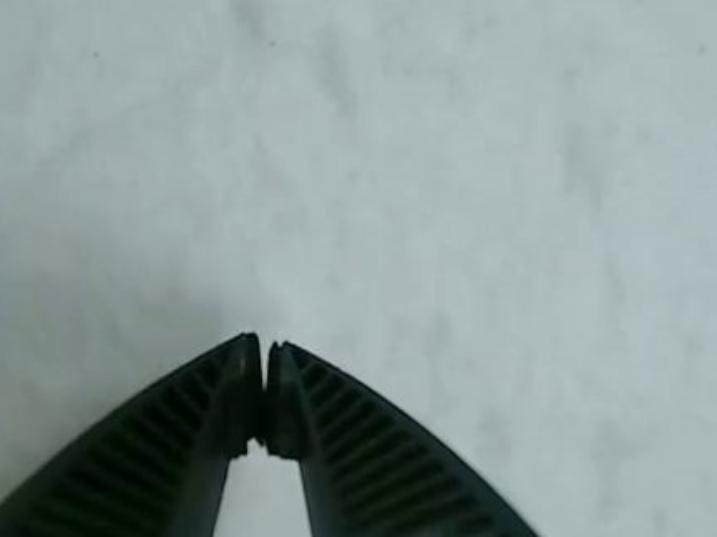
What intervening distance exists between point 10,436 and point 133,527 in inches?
2.00

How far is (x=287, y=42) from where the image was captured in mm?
146

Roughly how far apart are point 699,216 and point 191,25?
12.6cm

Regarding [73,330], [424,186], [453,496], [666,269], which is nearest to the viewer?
[453,496]

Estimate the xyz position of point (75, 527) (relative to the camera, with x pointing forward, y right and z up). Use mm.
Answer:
(88, -34, -31)

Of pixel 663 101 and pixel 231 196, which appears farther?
pixel 663 101

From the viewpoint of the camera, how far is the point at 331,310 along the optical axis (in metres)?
0.149

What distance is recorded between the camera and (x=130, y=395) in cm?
13.6

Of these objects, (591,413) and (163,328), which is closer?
(163,328)

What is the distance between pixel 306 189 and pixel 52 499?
76 mm

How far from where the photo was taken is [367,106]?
15.1cm

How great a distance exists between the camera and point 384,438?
0.342ft

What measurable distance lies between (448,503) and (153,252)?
0.237ft

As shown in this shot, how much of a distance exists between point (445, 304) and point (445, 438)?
1.10 inches

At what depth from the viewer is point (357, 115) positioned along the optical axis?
150 millimetres

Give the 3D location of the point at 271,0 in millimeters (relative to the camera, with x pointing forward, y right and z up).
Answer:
(144, -17, 52)

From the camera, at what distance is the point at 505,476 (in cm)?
16.5

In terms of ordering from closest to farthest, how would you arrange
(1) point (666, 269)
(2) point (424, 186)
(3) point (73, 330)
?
(3) point (73, 330) → (2) point (424, 186) → (1) point (666, 269)

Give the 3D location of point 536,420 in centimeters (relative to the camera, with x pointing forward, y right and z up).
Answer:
(16.8, 3.9, -3.3)

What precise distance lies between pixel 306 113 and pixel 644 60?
0.274 feet

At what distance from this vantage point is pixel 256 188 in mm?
143

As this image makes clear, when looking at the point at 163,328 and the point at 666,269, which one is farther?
the point at 666,269

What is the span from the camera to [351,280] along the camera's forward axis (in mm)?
151
